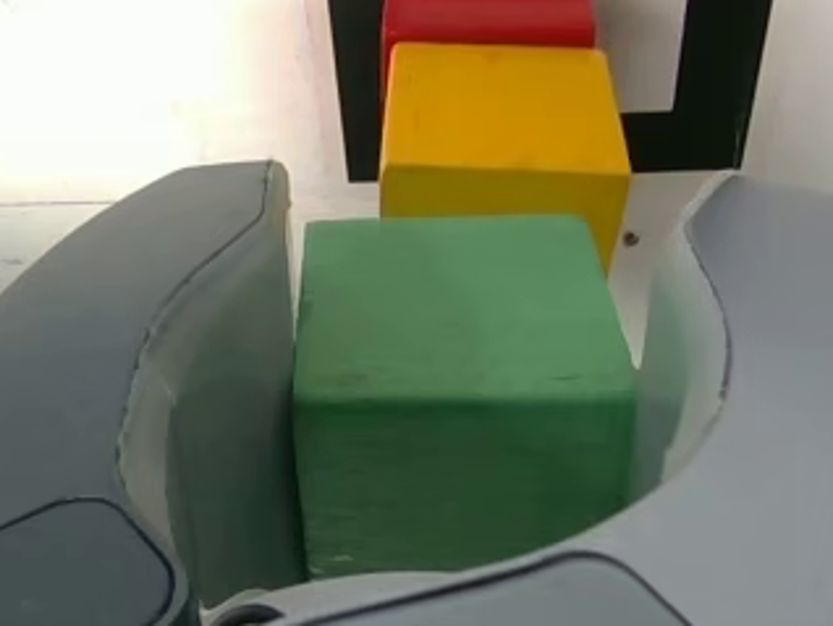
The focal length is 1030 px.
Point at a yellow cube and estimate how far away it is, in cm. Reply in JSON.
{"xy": [499, 132], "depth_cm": 17.0}
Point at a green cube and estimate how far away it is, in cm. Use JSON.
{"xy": [459, 485], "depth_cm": 11.7}
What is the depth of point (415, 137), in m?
0.171
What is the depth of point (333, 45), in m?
0.242
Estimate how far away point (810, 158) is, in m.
0.246
